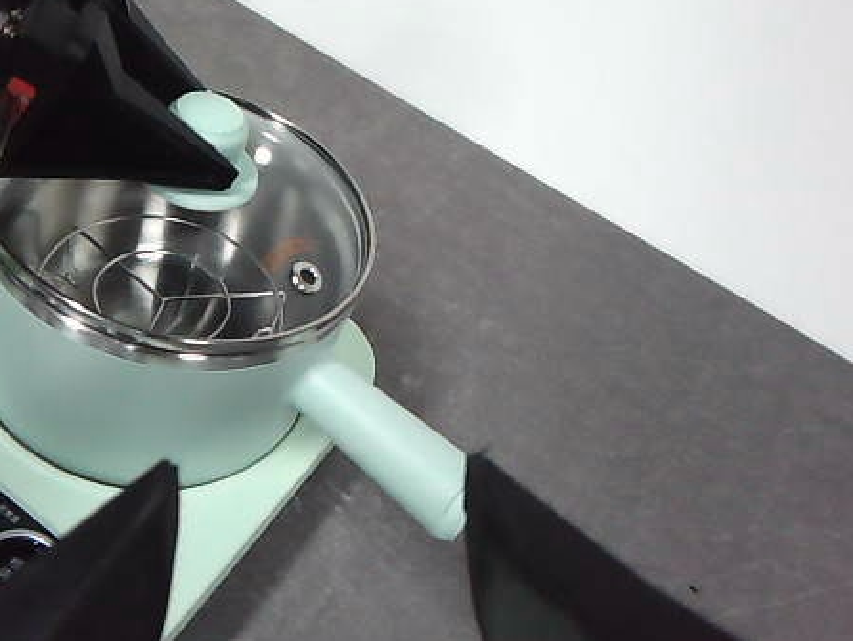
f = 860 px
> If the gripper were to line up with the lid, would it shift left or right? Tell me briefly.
Left!
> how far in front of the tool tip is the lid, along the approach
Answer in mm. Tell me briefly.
Still 256 mm.
